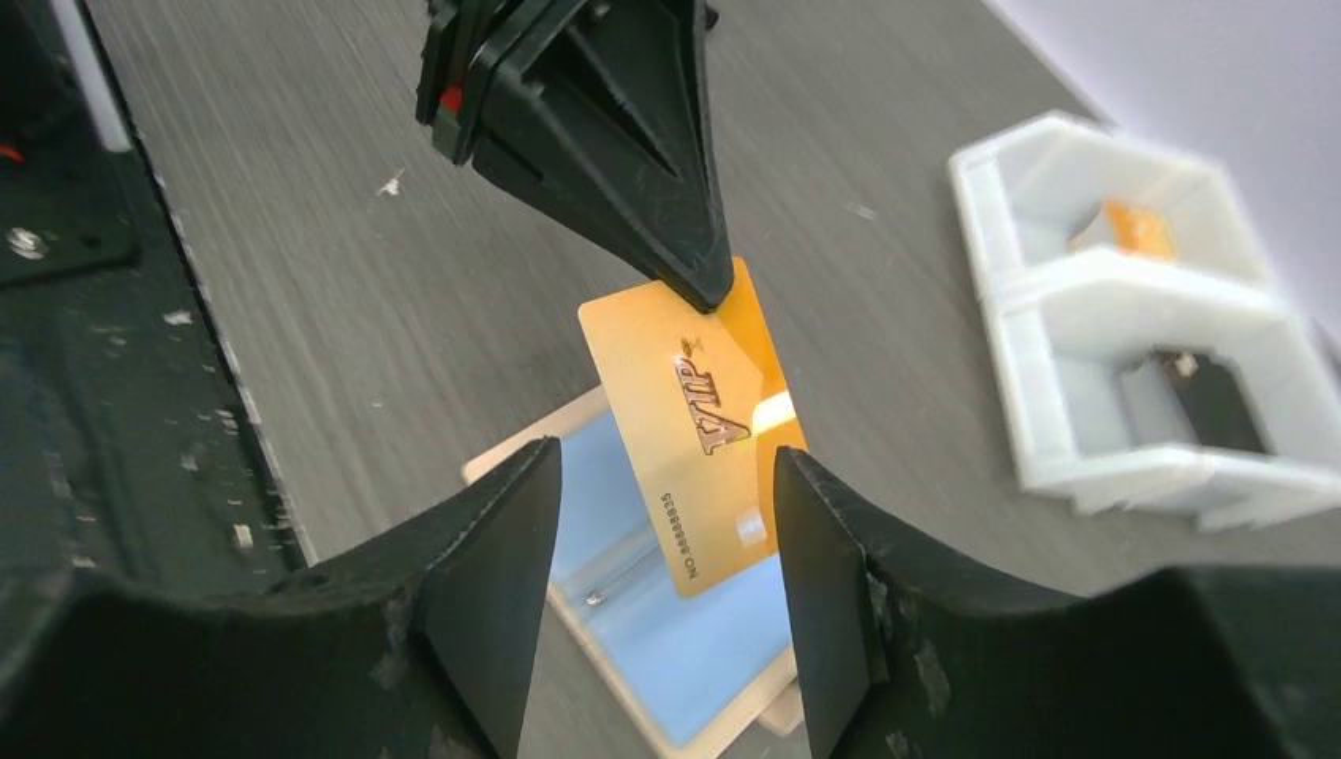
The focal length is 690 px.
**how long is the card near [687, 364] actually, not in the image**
It's about 8.2 centimeters long.

